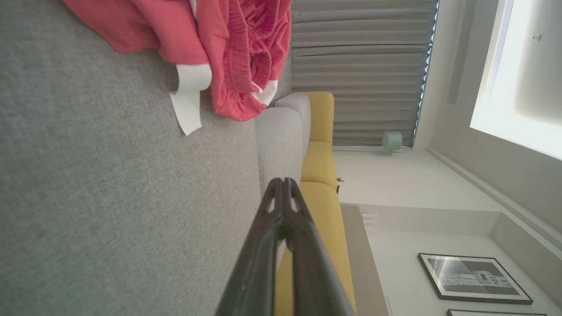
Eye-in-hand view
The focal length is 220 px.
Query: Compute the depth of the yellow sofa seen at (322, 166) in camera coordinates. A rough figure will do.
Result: 2.1 meters
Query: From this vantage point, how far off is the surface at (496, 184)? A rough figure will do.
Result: 2.2 meters
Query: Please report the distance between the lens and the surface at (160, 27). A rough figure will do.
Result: 0.1 meters
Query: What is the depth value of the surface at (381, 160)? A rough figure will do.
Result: 3.1 meters
